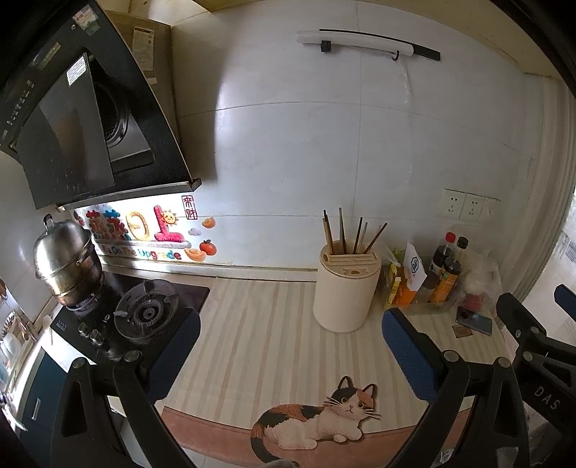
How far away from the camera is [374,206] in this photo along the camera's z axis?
0.535 meters

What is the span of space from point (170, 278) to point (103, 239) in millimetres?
387

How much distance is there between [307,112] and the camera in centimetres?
42.3

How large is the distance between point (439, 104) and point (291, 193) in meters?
0.446

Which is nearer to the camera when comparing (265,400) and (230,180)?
(265,400)

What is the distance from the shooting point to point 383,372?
399 mm

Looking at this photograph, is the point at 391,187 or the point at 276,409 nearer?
the point at 276,409

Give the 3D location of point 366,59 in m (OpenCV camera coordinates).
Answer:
(0.164, -0.395, 0.336)

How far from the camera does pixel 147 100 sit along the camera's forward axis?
0.928 ft

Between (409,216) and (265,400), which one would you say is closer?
(265,400)

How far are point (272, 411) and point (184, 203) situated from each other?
56.4 cm

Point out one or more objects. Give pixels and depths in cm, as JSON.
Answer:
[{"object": "counter", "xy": [259, 324], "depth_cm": 54.0}]

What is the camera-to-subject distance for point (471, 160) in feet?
1.386

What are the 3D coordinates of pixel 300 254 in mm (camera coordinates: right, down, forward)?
(28, 33, 638)

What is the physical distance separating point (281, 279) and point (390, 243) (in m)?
0.342

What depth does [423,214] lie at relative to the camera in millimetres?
530

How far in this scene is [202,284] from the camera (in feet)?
2.194

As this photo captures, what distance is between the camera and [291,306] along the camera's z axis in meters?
0.585
